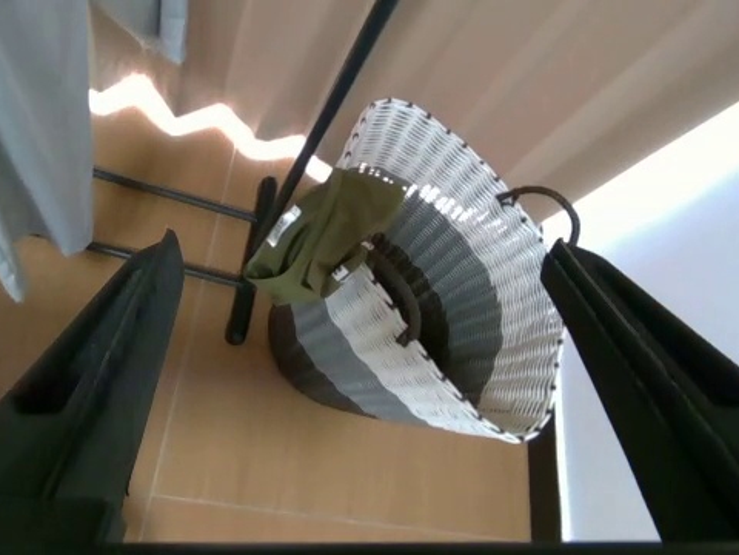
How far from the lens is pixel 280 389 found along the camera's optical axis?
3.179 ft

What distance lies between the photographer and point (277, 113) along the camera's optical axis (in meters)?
1.06

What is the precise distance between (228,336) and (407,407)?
1.288ft

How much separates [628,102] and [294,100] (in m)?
0.65

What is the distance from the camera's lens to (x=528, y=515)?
3.618 feet

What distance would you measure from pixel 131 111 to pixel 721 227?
1.15 meters

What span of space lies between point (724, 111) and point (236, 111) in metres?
0.95

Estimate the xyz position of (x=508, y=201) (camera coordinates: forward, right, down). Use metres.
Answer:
(0.802, 0.219, -0.120)

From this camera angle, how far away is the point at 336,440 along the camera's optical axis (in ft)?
3.22

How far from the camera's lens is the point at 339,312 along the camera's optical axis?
2.317 ft

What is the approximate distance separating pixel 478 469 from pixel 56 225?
929 millimetres

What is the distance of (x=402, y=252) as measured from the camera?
3.346 ft

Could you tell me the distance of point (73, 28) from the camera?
0.50 meters

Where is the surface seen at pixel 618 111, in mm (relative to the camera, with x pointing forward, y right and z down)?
(1000, 482, -322)

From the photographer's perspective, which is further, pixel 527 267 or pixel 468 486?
pixel 468 486

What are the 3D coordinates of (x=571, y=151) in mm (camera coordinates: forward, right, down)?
(1112, 438, -272)

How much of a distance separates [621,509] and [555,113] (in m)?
0.76

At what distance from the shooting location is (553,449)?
1088 millimetres

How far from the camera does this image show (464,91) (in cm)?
97.6
